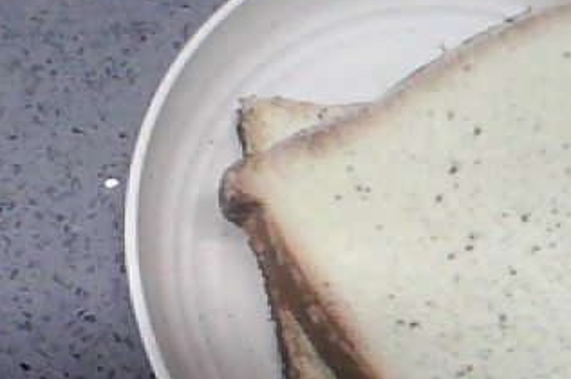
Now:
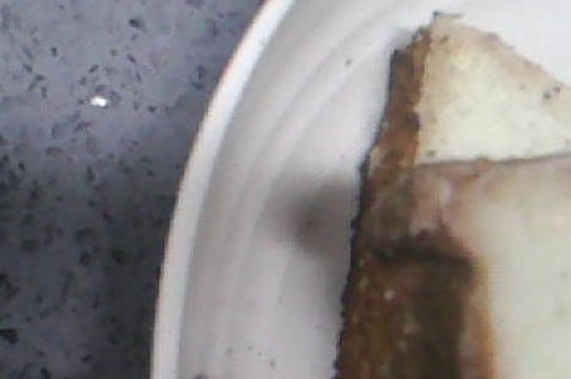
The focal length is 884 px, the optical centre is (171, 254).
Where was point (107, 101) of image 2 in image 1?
[116, 182]
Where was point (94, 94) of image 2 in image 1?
[108, 180]
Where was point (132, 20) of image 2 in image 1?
[121, 135]
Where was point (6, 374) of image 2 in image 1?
[92, 340]
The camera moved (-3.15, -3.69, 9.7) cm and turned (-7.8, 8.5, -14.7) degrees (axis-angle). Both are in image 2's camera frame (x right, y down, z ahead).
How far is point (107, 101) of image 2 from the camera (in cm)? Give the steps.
Match in image 1: (116, 182)
Lens distortion: small
With the camera's turn undone = (116, 182) rotated by (7.8, -8.5, 14.7) degrees = (18, 28)
Shift in x = 18 − 107 = -89 px
Pixels from centre = 18 − 171 = -153 px
Depth = (focal length × move right − pixels from centre × move ahead) / shift = (884 × (-3.15) − (-153) × 9.7) / (-89) = (-2784.6 − (-1484.1)) / (-89) = -1300.5 / (-89) = 14.6 cm
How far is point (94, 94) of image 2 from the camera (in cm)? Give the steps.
Match in image 1: (108, 180)
Lens distortion: small
With the camera's turn undone = (108, 180) rotated by (7.8, -8.5, 14.7) degrees = (10, 23)
Shift in x = 10 − 94 = -84 px
Pixels from centre = 10 − 171 = -161 px
Depth = (focal length × move right − pixels from centre × move ahead) / shift = (884 × (-3.15) − (-161) × 9.7) / (-84) = (-2784.6 − (-1561.7)) / (-84) = -1222.9 / (-84) = 14.6 cm
